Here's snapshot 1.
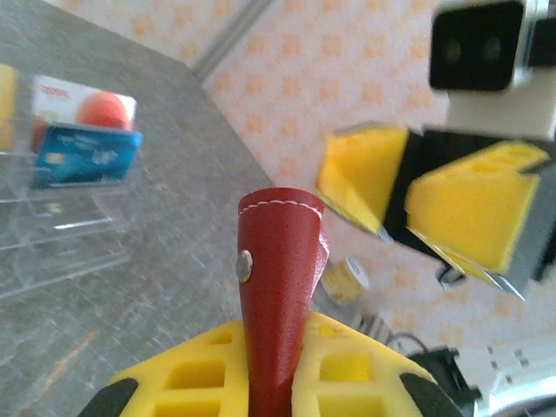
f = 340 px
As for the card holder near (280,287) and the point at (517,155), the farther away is the point at (517,155).
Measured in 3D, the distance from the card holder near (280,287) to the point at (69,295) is 11 in.
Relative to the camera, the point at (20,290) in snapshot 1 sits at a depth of 10 in.
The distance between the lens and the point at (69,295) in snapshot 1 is 11 in.
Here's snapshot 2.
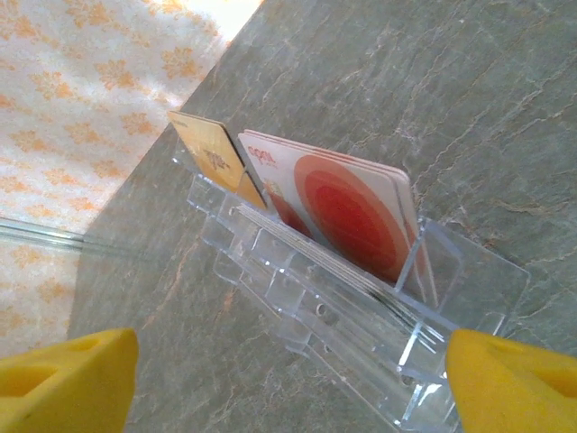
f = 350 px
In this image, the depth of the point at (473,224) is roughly 7 in.
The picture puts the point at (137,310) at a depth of 18 in.
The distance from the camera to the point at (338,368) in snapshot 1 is 3 in.
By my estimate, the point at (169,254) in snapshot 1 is 15 in from the camera.
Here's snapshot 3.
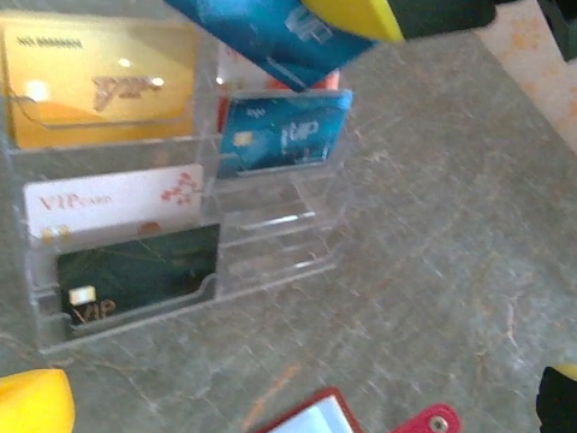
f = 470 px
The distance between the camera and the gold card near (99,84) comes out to 9 in.
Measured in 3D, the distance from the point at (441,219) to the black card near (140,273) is 11 in.
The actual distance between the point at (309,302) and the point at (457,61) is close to 18 in.
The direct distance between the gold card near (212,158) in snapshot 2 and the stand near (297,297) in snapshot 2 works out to 5 in.
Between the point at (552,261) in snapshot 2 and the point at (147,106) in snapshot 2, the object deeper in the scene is the point at (147,106) in snapshot 2.
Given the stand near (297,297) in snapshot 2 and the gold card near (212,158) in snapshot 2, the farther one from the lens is the stand.
